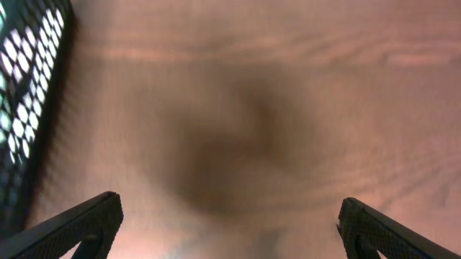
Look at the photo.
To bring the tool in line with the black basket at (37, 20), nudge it left.
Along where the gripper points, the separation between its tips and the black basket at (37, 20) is 14 cm.
